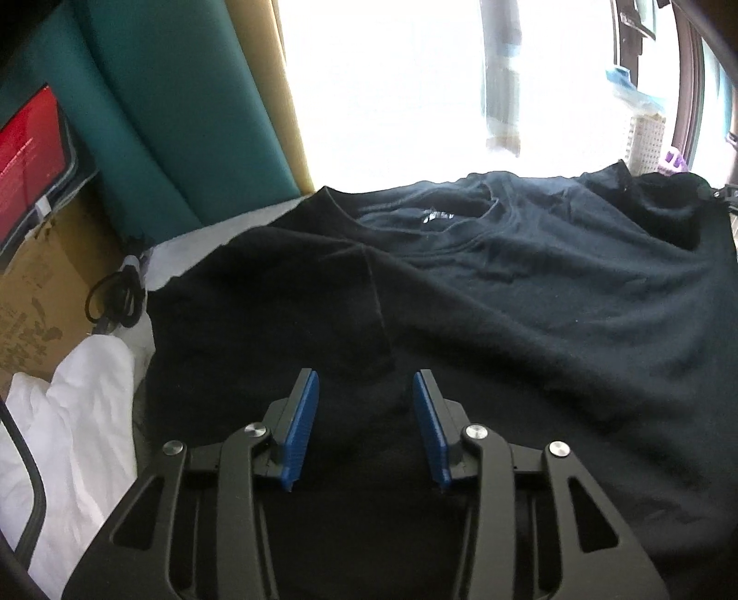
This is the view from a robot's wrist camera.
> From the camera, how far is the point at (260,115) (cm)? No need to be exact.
Roughly 19 cm.
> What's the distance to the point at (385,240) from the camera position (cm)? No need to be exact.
Roughly 19 cm.
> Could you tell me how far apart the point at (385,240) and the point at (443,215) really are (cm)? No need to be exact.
Roughly 5 cm.
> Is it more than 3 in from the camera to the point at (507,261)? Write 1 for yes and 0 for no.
1
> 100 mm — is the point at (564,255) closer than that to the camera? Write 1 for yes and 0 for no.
0
